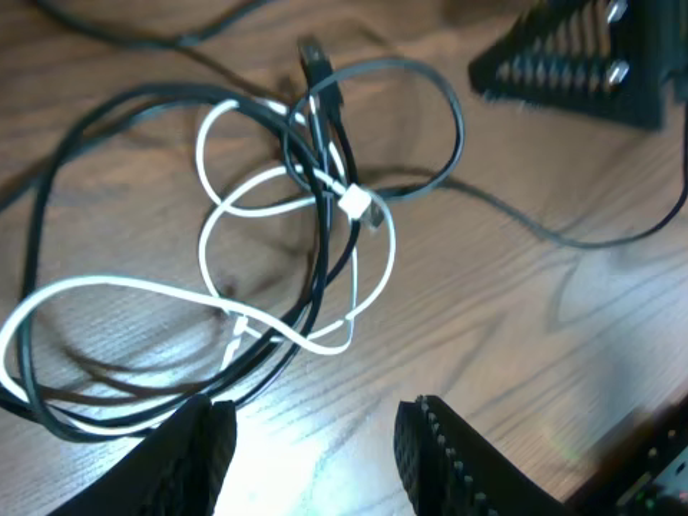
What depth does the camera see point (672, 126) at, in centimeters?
approx. 42.8 centimeters
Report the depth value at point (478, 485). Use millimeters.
approx. 63 millimeters
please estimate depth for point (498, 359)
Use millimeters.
approx. 353 millimeters
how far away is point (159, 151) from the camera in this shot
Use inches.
approx. 9.0 inches
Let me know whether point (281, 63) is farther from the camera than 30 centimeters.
no
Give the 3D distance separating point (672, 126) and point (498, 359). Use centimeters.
approx. 27.2 centimeters
